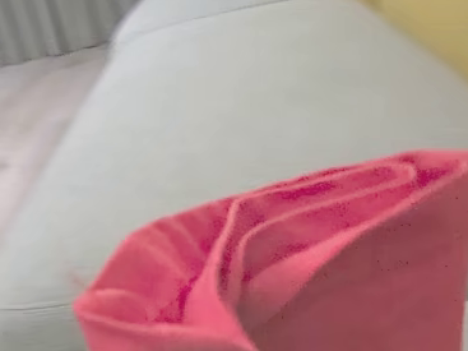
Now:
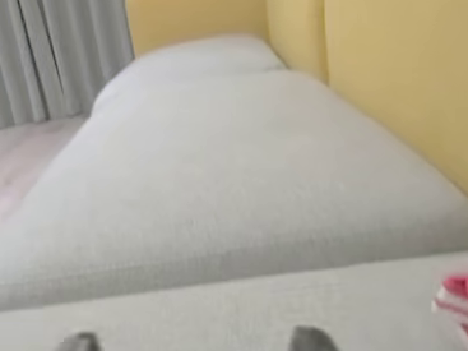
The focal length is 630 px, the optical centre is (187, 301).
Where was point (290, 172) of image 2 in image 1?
[358, 150]
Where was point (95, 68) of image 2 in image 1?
out of view
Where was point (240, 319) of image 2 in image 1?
out of view
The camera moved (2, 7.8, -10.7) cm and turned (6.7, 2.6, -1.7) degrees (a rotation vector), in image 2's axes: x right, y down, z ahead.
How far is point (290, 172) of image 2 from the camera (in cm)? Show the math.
Match in image 1: (358, 150)
Lens distortion: small
Corrected for the turn = (358, 150) rotated by (-6.7, -2.6, 1.7) degrees = (328, 232)
Shift in y = 232 − 172 = 60 px
Pixels from centre = 232 − 301 = -69 px
Depth = (focal length × move down − pixels from centre × move ahead) / shift = (630 × 7.8 − (-69) × (-10.7)) / 60 = (4914 − 738.3) / 60 = 4175.7 / 60 = 69.6 cm
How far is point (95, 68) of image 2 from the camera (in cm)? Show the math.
Match in image 1: out of view, so can't triangulate
Depth by eye ≈ 360.9 cm
